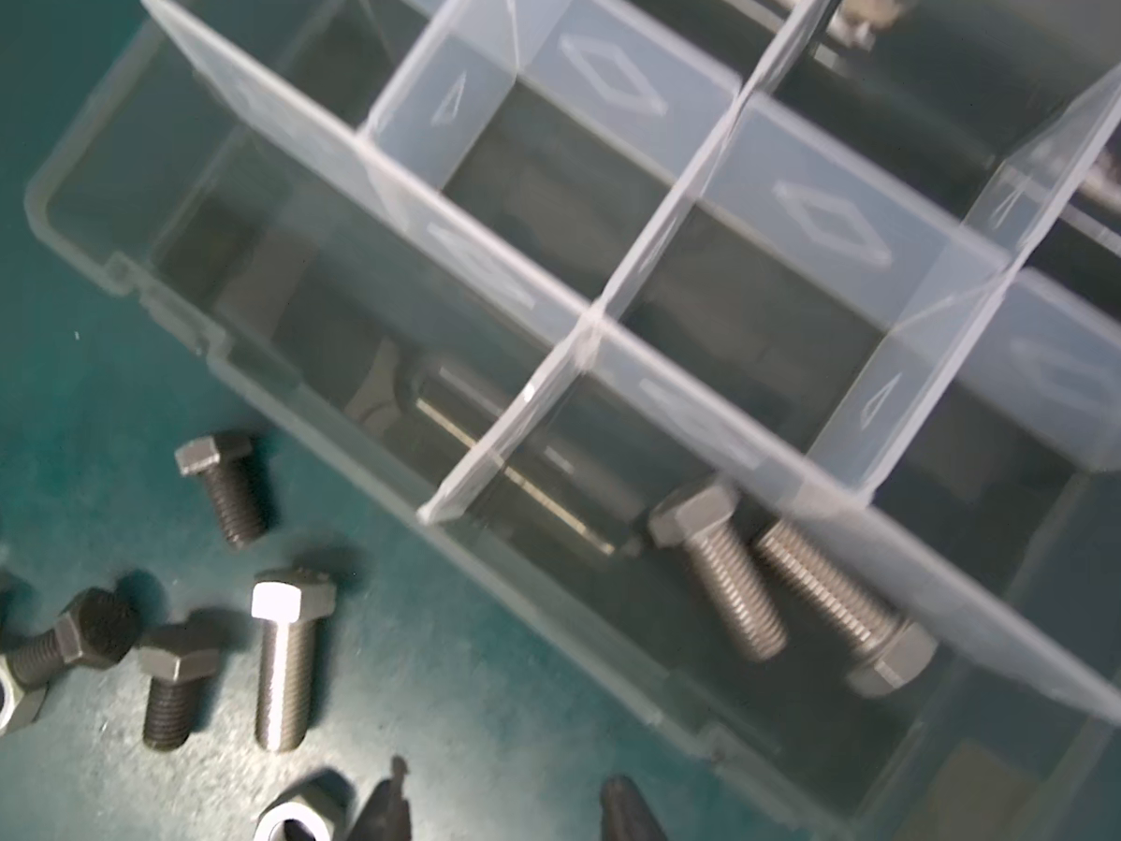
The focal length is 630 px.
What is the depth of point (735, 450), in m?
0.163
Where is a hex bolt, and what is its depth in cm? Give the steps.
Position in the image: (212, 457)
Edges: (210, 435), (229, 544)
Span in the image = sqrt((229 - 210)^2 + (544 - 435)^2) = 111 px
Physical span: about 3.3 cm
Depth = focal length * physical span / span in the image = 630 * 3.3 / 111 = 18.7 cm
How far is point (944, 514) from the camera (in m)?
0.191
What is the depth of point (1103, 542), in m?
0.174
